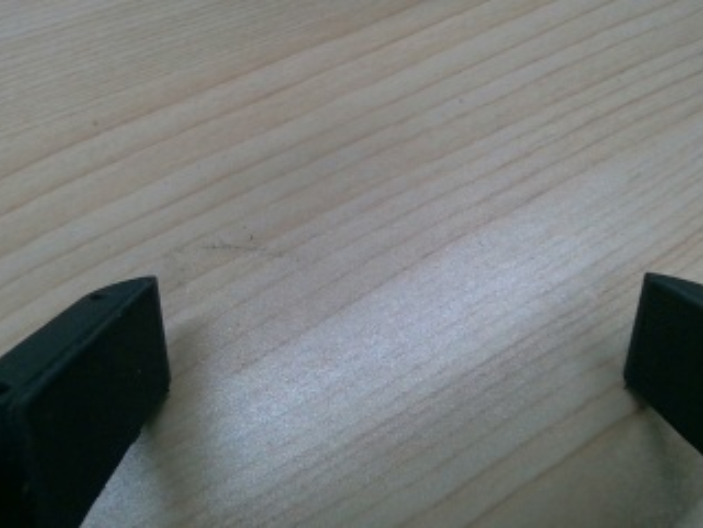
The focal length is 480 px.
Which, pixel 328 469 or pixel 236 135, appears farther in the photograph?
pixel 236 135

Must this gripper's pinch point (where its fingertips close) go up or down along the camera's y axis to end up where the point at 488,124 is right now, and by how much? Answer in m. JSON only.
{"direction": "up", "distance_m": 0.054}

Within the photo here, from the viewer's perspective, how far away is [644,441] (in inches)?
4.54

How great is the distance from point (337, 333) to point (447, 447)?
1.54 inches

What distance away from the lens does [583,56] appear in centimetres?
17.5

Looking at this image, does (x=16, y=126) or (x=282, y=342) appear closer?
(x=282, y=342)

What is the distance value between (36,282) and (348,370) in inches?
3.60

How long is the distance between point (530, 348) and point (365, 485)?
0.178ft

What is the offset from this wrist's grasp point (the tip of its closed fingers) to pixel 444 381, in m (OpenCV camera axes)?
(0.016, 0.022, 0.008)

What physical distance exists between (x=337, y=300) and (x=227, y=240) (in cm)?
3.7

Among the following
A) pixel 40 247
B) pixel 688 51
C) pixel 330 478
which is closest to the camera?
pixel 330 478

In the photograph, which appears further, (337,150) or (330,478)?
(337,150)

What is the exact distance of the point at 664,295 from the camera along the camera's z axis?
3.36 inches

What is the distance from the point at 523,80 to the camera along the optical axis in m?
0.169

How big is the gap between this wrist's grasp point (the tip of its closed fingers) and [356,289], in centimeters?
2.0

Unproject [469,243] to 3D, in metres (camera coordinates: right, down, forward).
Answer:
(0.034, -0.006, 0.139)

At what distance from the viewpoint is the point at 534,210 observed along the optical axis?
14.4 cm

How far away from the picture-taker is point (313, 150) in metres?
0.154

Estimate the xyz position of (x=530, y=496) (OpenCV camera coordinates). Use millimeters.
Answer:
(41, 54, 110)

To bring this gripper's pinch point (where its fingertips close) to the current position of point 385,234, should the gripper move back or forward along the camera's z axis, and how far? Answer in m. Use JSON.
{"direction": "forward", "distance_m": 0.026}

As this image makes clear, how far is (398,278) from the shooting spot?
0.134 m

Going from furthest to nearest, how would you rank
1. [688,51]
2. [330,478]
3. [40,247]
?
[688,51]
[40,247]
[330,478]

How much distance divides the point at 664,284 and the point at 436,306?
0.056 m

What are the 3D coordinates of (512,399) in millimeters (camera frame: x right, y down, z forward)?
(40, 34, 119)

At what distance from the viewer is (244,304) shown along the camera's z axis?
130 millimetres

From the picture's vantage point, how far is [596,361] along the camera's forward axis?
12.4 cm

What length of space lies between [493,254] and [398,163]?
41 millimetres
